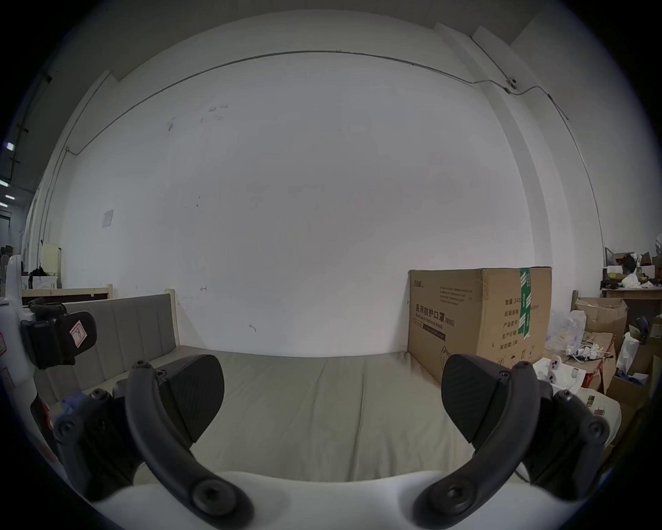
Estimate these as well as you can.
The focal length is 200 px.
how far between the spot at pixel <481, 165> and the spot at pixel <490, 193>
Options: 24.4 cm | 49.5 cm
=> 24.4 cm
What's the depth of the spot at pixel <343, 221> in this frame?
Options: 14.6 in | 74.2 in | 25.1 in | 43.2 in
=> 43.2 in
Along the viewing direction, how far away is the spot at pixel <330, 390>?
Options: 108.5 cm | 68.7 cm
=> 68.7 cm
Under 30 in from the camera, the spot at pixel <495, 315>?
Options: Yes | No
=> Yes
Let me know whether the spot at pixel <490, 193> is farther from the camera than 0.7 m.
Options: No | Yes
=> Yes
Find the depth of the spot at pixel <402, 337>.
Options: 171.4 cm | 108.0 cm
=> 108.0 cm
